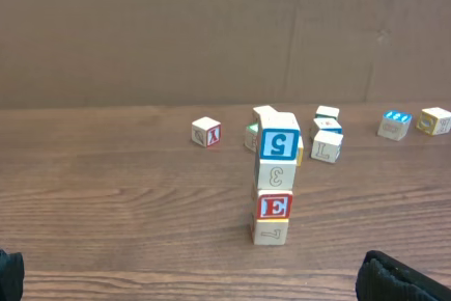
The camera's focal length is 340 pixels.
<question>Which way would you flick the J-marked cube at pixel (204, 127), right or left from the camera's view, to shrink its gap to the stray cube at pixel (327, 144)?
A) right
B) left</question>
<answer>A) right</answer>
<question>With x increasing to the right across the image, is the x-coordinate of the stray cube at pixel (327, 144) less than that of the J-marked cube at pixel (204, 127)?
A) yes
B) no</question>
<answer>B) no</answer>
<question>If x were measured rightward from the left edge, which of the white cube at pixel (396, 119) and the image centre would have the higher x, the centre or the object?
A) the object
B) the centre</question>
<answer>A) the object</answer>
